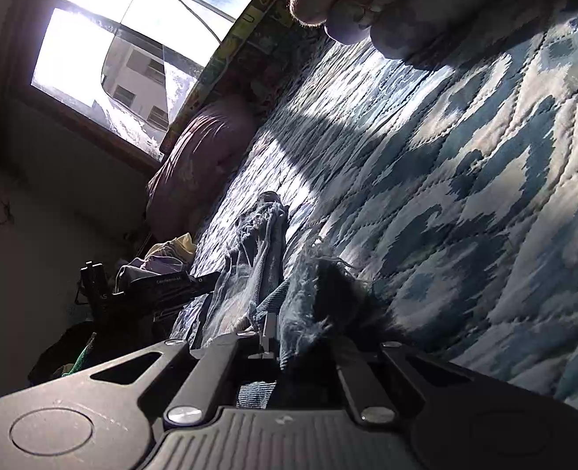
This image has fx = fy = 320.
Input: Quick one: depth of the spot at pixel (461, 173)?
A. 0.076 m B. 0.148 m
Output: B
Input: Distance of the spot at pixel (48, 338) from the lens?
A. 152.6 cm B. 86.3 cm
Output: A
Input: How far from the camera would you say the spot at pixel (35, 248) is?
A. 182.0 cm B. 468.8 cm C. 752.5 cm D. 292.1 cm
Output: A
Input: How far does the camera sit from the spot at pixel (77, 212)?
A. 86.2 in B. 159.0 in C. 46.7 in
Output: A
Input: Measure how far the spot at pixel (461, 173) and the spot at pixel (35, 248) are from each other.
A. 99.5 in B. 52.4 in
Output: A
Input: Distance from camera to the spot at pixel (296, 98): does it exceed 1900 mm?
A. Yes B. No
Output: B
